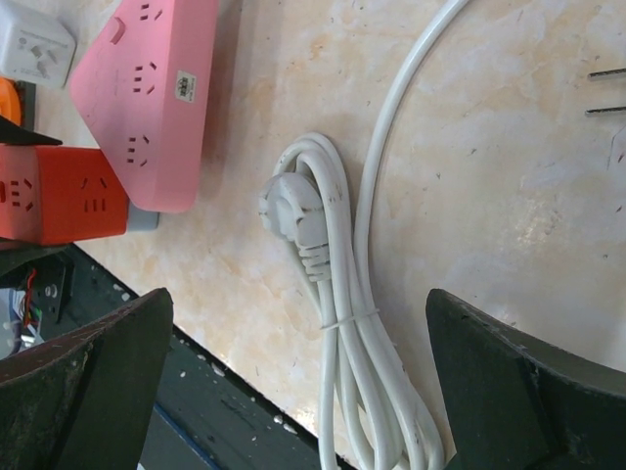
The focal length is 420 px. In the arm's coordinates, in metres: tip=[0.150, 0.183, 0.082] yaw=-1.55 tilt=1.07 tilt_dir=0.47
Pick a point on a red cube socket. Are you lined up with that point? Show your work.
Red cube socket: pixel (56, 190)
Spot straight below the gripper: (396, 285)
Offset right in the picture ≈ -0.180 m
Offset up in the picture ≈ 0.054 m
Picture right, in the arm's axes = (cos(yaw), sin(yaw)) = (cos(-1.55), sin(-1.55)) = (0.021, -1.000)
Picture up, in the arm's axes = (-sin(yaw), cos(yaw)) = (1.000, 0.021)
Move = offset right × picture right + offset up × picture up = -0.180 × (0.021, -1.000) + 0.054 × (1.000, 0.021) = (0.050, 0.181) m
Target = tip + move = (0.150, 0.183) + (0.050, 0.181) = (0.200, 0.364) m
Distance to move = √(0.050² + 0.181²) = 0.188 m
Lined up (within 0.02 m)? 0.188 ≥ 0.02, so no
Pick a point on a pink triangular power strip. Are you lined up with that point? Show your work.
Pink triangular power strip: pixel (139, 80)
Spot straight below the gripper: (396, 285)
Offset right in the picture ≈ -0.143 m
Offset up in the picture ≈ 0.121 m
Picture right, in the arm's axes = (cos(yaw), sin(yaw)) = (cos(-1.55), sin(-1.55)) = (0.021, -1.000)
Picture up, in the arm's axes = (-sin(yaw), cos(yaw)) = (1.000, 0.021)
Move = offset right × picture right + offset up × picture up = -0.143 × (0.021, -1.000) + 0.121 × (1.000, 0.021) = (0.118, 0.146) m
Target = tip + move = (0.150, 0.183) + (0.118, 0.146) = (0.268, 0.329) m
Distance to move = √(0.118² + 0.146²) = 0.188 m
Lined up (within 0.02 m)? 0.188 ≥ 0.02, so no
